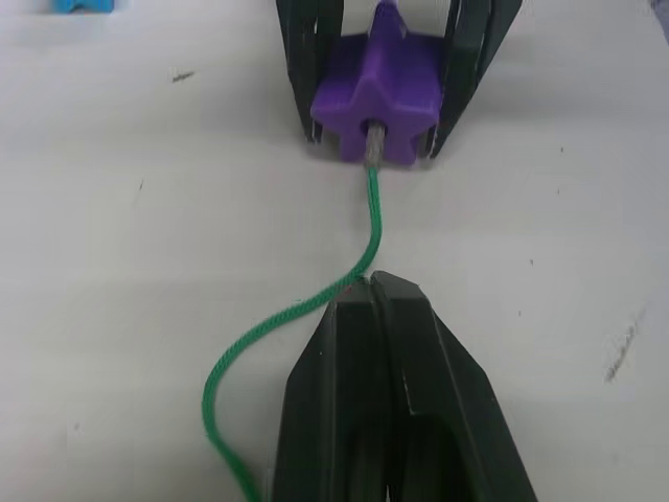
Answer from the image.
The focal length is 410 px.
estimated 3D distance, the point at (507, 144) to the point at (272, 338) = 86 mm
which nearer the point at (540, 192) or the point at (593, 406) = the point at (593, 406)
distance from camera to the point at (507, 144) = 120 mm
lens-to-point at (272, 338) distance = 97 mm
